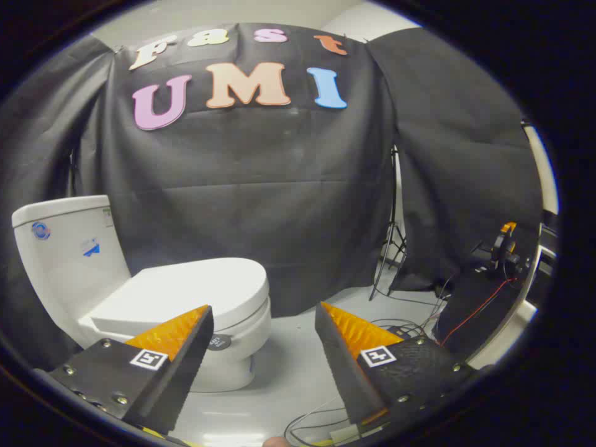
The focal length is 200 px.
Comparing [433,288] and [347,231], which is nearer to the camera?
[347,231]

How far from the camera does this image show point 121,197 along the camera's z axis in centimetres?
65.5

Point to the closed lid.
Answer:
(193, 288)

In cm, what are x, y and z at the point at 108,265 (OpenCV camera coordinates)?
(-56.1, 14.1, 39.9)

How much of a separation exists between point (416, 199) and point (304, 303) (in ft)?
2.786

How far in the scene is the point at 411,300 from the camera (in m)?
0.989

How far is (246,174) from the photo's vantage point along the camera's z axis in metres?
0.786

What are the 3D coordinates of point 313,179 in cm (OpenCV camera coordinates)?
(6.9, -20.8, 83.1)

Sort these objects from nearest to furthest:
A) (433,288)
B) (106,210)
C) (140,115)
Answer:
(106,210) → (140,115) → (433,288)

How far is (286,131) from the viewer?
2.589ft

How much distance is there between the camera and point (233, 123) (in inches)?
28.80

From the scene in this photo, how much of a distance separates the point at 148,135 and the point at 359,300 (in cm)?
145.3

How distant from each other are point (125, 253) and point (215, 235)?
484 millimetres

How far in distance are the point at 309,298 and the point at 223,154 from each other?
33.89 inches

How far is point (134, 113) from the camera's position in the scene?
0.600 metres

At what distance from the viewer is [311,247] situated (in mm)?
891

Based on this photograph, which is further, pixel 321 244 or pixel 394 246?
pixel 394 246

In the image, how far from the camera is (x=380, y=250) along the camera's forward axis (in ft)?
3.643
